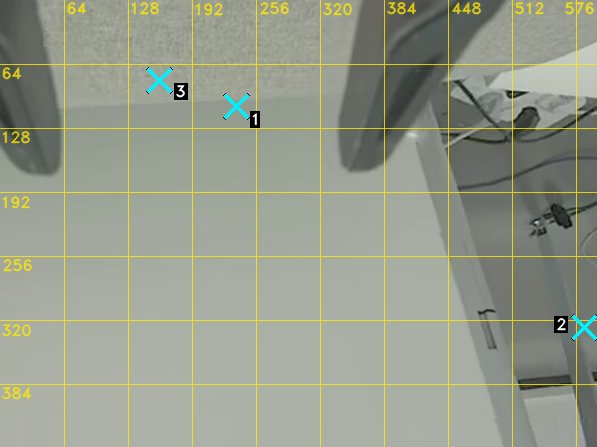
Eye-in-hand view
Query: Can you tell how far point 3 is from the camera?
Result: 14.7 inches
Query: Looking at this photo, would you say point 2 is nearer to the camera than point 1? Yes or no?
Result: no
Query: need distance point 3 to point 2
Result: 94.7 inches
